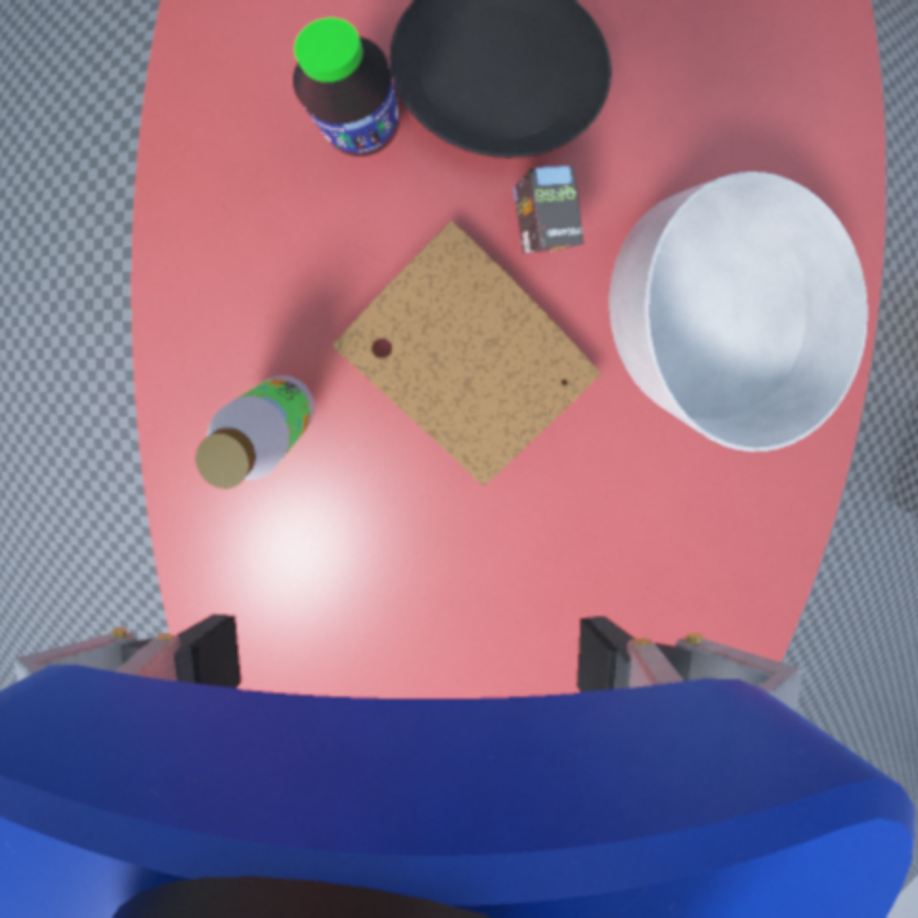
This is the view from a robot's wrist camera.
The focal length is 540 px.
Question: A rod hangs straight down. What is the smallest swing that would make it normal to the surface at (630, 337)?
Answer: 89 deg.

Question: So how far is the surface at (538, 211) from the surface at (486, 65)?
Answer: 131 mm.

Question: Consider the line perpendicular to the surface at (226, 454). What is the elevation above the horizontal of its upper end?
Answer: 90 deg.

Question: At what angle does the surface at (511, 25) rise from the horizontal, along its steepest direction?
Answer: 0 deg.

